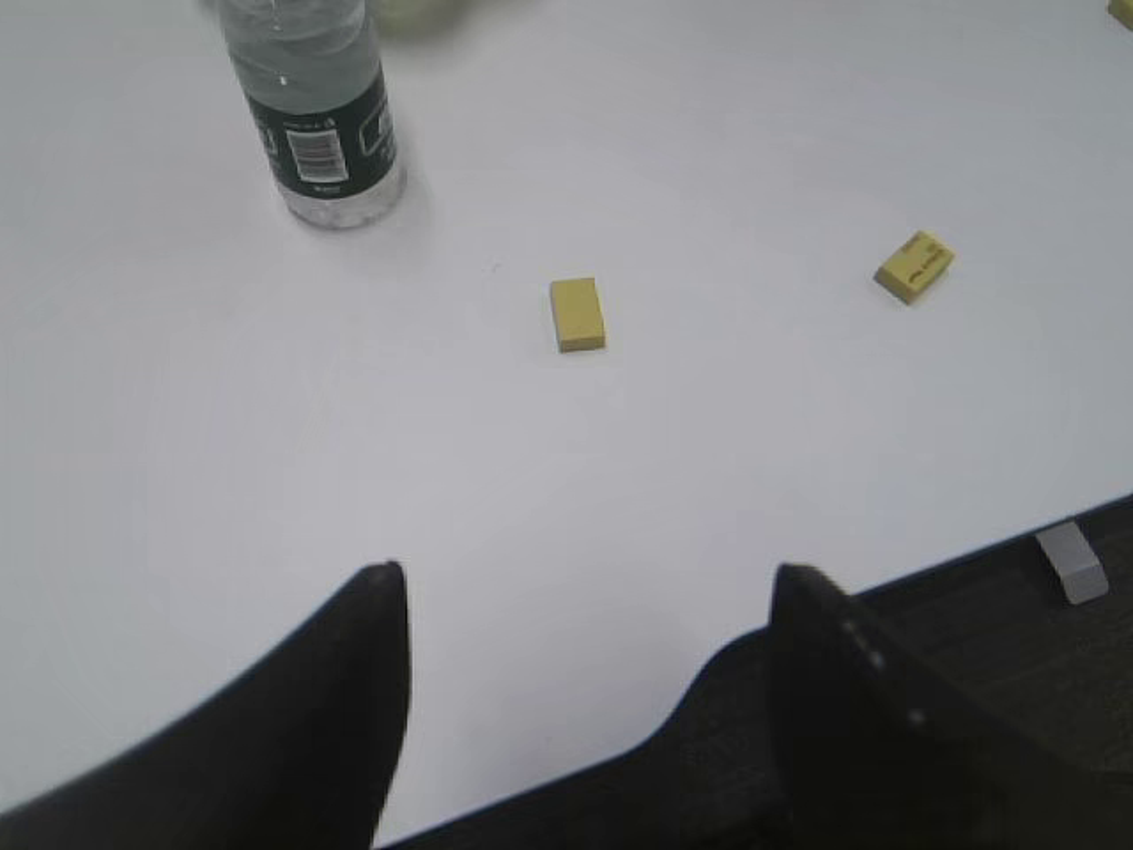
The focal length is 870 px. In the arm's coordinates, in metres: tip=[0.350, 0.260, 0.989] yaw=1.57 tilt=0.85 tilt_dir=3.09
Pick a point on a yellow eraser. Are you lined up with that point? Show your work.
Yellow eraser: at (923, 257)
Going straight down, the gripper lands at: (538, 765)
Gap right in the picture ≈ 0.177 m
Gap up in the picture ≈ 0.224 m
Picture right, in the arm's axes = (cos(yaw), sin(yaw)) = (cos(1.57), sin(1.57)) = (0.001, 1.000)
Picture up, in the arm's axes = (-sin(yaw), cos(yaw)) = (-1.000, 0.001)
Move = gap right * picture right + gap up * picture up = 0.177 * (0.001, 1.000) + 0.224 * (-1.000, 0.001) = (-0.224, 0.177) m
Target = tip + move = (0.350, 0.260) + (-0.224, 0.177) = (0.126, 0.437) m
Distance to move = sqrt((-0.224)^2 + 0.177^2) = 0.285 m
Lined up (within 0.02 m)? 0.285 >= 0.02, so no
